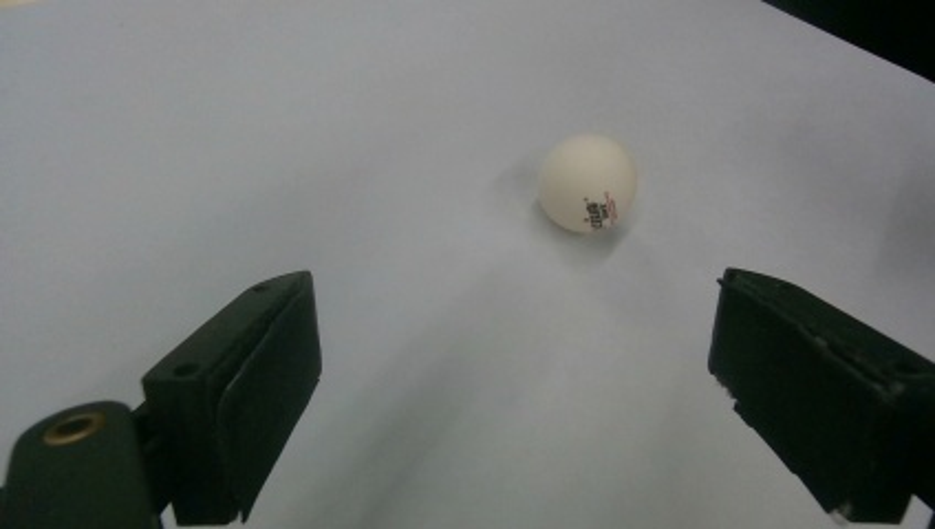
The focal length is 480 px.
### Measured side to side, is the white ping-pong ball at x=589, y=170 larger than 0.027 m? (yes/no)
yes

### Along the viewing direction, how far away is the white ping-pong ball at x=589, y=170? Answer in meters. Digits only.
0.181

